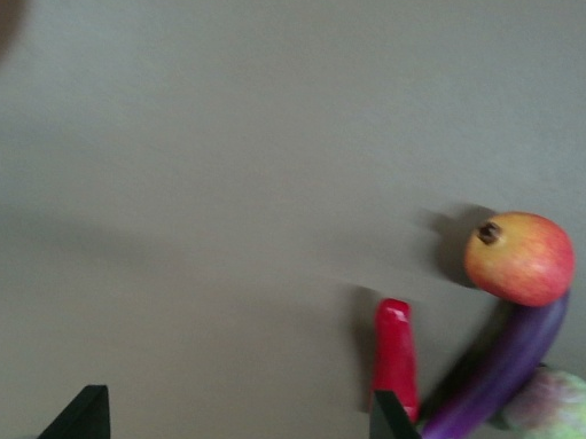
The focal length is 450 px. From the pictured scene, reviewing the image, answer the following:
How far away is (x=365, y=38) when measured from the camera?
366mm

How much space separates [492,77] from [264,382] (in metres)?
0.331

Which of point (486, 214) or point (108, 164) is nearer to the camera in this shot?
point (108, 164)

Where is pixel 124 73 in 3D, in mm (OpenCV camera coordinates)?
(-136, -117, 356)

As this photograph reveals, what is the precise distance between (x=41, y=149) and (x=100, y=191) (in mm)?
58

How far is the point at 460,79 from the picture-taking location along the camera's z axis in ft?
1.235

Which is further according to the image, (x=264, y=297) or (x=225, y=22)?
(x=264, y=297)

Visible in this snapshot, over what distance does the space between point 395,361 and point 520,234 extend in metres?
0.140

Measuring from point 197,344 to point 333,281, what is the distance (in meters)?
0.137

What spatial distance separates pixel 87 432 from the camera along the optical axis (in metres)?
0.126

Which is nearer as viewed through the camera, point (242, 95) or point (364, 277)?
point (242, 95)

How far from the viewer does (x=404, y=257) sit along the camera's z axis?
1.311 feet

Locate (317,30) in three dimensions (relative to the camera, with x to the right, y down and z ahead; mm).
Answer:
(19, -149, 362)

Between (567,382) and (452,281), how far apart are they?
12.8 centimetres

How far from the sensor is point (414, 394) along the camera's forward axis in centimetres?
39.0

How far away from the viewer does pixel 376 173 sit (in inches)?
15.15

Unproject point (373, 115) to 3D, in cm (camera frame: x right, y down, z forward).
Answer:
(6.6, -8.5, 37.6)

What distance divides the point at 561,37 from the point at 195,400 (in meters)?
0.444

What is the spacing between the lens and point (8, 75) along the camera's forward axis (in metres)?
0.349

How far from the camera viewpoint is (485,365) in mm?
400

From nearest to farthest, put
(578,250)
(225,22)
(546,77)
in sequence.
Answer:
(225,22), (546,77), (578,250)

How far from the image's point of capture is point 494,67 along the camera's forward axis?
377 millimetres

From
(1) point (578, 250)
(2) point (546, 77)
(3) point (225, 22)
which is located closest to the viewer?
(3) point (225, 22)
